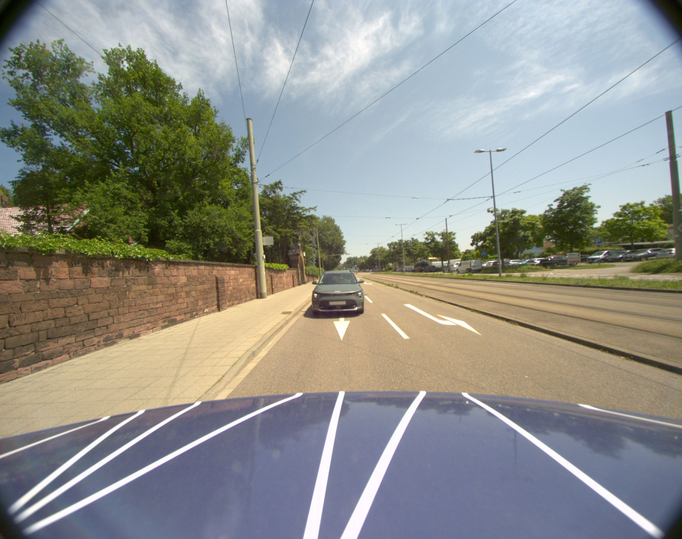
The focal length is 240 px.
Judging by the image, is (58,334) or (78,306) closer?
(58,334)

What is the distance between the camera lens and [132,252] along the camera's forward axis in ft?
20.7

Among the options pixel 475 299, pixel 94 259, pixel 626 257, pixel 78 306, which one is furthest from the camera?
pixel 626 257

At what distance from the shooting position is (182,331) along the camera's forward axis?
274 inches

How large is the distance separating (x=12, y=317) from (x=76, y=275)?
1.11 metres

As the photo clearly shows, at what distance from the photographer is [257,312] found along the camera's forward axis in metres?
9.60

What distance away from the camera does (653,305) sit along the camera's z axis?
732 cm

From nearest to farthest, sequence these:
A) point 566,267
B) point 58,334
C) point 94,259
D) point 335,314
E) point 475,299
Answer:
point 58,334 → point 94,259 → point 335,314 → point 475,299 → point 566,267

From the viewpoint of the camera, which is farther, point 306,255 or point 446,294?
point 306,255

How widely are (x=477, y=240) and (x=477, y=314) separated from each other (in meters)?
33.1

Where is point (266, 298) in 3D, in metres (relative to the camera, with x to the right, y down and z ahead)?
(-4.40, 1.51, 13.91)

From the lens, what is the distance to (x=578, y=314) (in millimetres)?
6973

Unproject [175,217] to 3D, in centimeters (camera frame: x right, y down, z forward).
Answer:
(-1228, -400, 1759)

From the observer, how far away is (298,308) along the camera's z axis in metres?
10.3

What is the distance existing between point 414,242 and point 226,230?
61.6 meters

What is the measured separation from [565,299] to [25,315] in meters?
14.7

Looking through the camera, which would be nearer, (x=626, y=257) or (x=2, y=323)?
(x=2, y=323)

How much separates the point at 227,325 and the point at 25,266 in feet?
14.4

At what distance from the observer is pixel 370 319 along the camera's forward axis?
7946mm

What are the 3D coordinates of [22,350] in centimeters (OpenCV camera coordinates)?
(-503, 123, 377)

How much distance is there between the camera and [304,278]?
31117 mm

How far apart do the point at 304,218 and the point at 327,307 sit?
22145 millimetres

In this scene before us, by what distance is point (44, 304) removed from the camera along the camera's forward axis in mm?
4088
